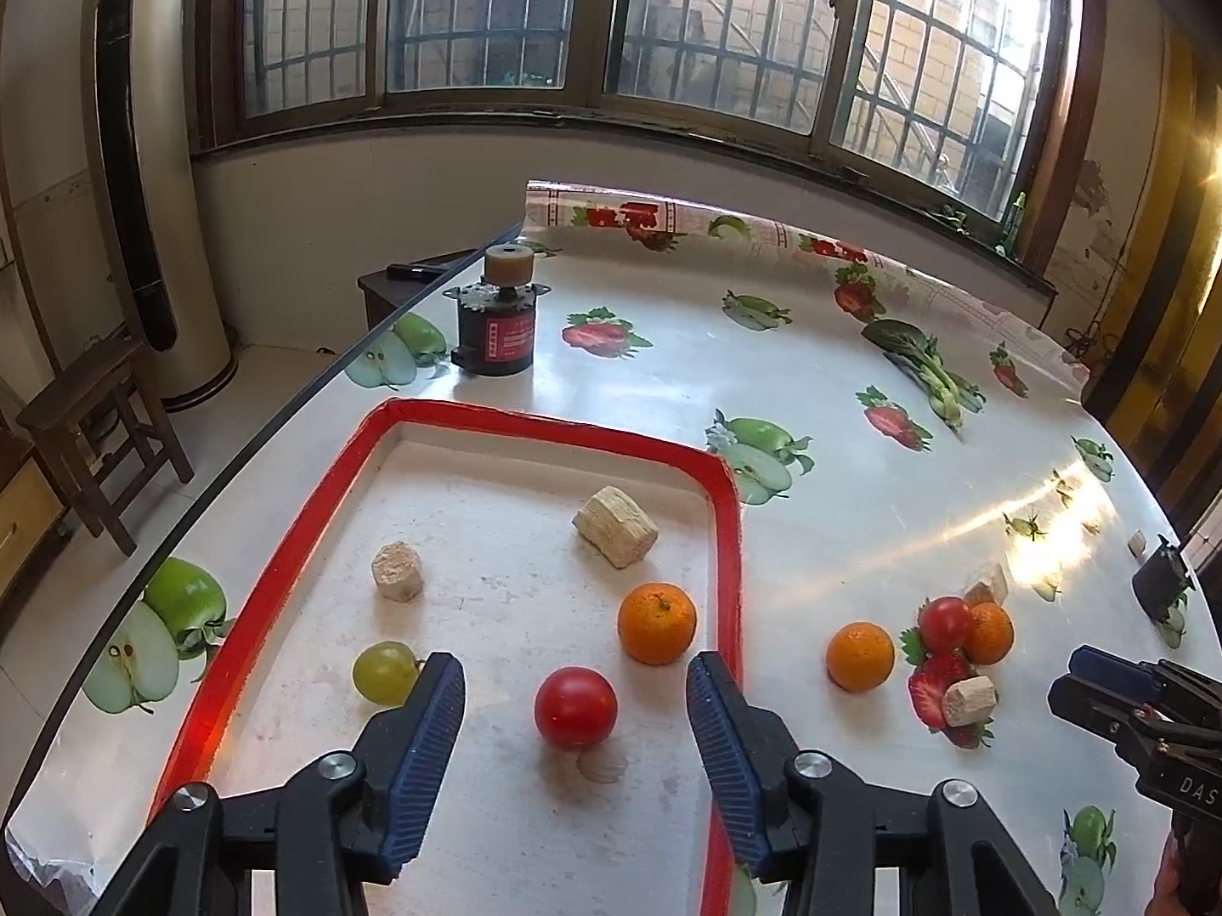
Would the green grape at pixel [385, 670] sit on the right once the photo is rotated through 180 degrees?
yes
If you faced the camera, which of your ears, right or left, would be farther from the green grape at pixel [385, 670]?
left
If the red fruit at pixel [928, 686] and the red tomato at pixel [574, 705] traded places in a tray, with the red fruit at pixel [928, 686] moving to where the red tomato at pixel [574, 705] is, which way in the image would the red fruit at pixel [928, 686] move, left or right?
left
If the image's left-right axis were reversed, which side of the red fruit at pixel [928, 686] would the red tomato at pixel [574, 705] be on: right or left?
right
